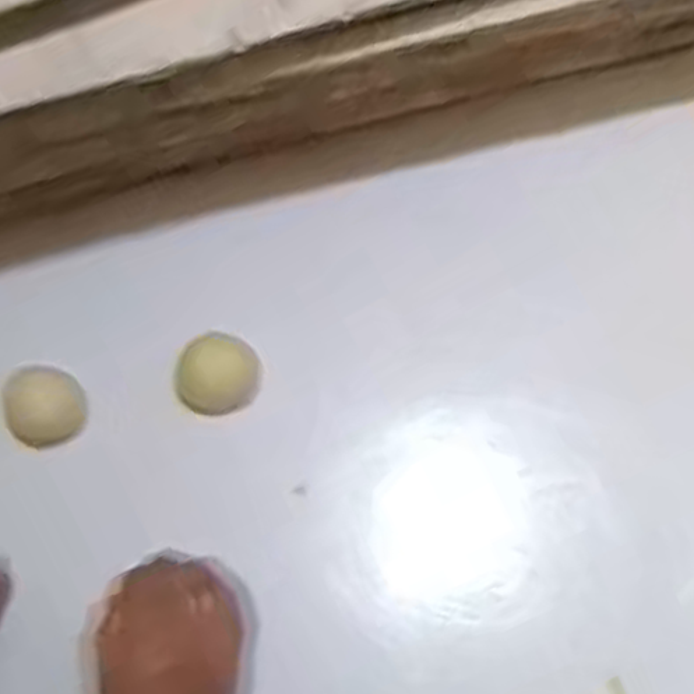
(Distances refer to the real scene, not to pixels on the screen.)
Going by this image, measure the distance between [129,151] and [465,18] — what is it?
0.700 feet

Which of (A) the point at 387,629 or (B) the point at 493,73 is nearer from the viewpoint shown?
(A) the point at 387,629

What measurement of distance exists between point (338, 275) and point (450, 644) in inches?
9.19

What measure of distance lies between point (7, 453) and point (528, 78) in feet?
1.341

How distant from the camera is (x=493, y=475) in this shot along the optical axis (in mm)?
635

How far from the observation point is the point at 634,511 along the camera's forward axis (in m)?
0.623

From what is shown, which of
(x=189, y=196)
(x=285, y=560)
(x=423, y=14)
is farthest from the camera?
(x=189, y=196)

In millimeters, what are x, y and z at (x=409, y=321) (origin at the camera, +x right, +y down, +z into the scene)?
(39, -15, 652)

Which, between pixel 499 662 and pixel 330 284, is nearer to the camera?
pixel 499 662

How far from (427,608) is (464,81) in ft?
1.088

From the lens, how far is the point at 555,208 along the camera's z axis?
65.3cm

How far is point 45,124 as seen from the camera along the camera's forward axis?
1.841 feet

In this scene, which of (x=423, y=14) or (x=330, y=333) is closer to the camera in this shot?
(x=423, y=14)

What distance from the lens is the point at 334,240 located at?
654mm

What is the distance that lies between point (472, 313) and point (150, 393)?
207 millimetres

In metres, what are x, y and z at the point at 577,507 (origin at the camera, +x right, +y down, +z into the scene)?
(0.139, 0.097, 0.627)

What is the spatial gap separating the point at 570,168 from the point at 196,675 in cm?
37.7

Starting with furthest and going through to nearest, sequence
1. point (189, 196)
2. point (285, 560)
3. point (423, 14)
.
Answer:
point (189, 196) → point (285, 560) → point (423, 14)

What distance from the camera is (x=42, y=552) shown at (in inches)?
24.43

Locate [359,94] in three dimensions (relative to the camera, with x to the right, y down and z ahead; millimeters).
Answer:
(8, -158, 660)

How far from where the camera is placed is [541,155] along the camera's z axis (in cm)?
66.0

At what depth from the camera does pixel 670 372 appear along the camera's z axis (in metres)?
0.646

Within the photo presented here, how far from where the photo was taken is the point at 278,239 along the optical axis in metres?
0.654
